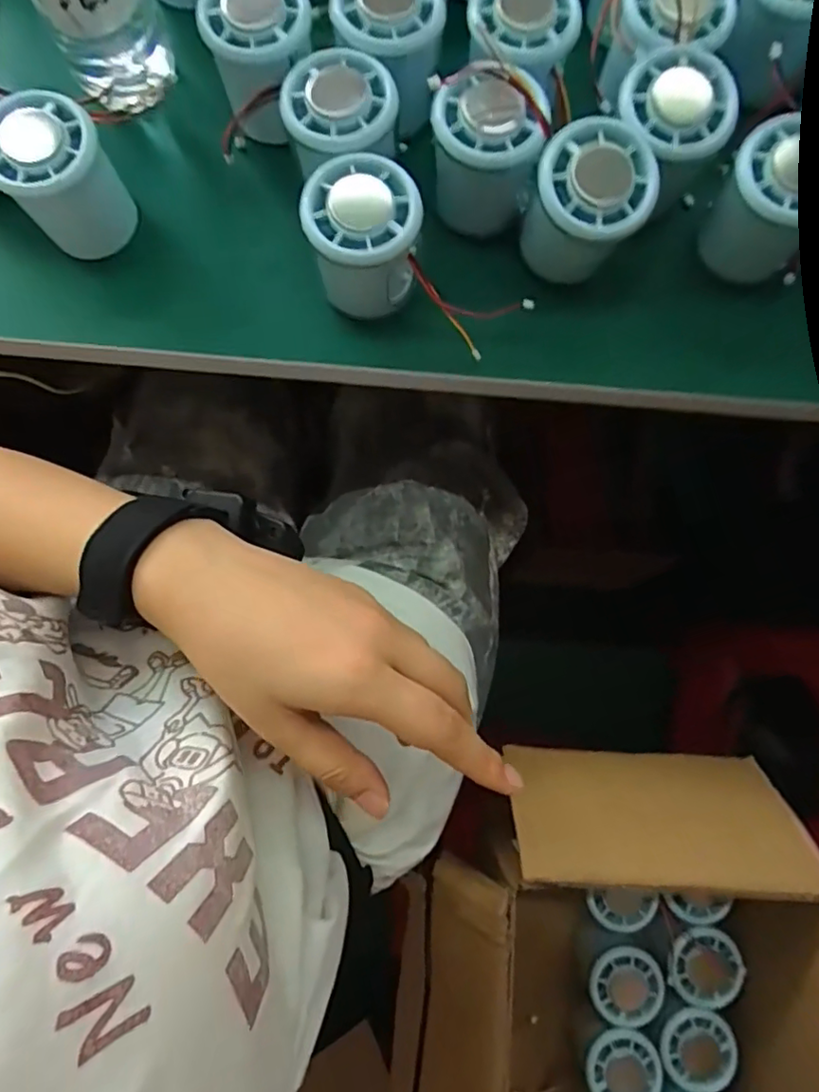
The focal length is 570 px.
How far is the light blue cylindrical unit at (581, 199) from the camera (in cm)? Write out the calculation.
Opposite edges: (586, 116), (586, 280)
Physical size ≈ 8.5 cm
Size in pixels = 280 − 116 = 164 px
Distance from the camera = focal length × physical size ÷ size in pixels = 570 × 8.5 ÷ 164 = 29.5 cm
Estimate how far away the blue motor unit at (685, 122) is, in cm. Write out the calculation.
Opposite edges: (660, 47), (659, 216)
Physical size ≈ 8.9 cm
Size in pixels = √((660 − 659)² + (216 − 47)²) = 169 px
Distance from the camera = focal length × physical size ÷ size in pixels = 570 × 8.9 ÷ 169 = 30.0 cm
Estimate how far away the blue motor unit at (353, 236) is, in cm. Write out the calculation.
Opposite edges: (360, 153), (360, 320)
Physical size ≈ 8.6 cm
Size in pixels = 320 − 153 = 167 px
Distance from the camera = focal length × physical size ÷ size in pixels = 570 × 8.6 ÷ 167 = 29.4 cm
